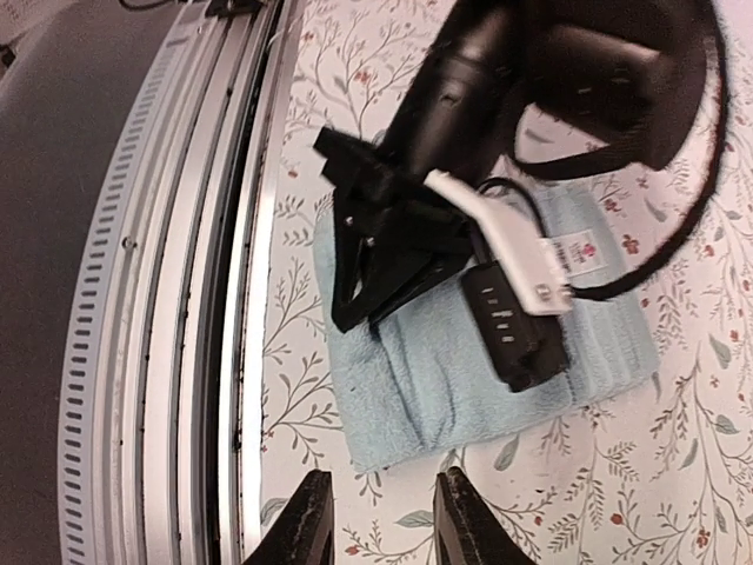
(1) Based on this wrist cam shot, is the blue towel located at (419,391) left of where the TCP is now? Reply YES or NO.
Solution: NO
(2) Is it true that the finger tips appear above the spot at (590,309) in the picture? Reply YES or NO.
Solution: NO
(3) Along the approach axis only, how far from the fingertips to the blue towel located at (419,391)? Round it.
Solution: approx. 12 cm
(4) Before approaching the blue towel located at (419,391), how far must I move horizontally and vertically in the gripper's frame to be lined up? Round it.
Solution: right 2 cm, down 7 cm
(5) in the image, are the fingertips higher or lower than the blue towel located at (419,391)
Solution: lower
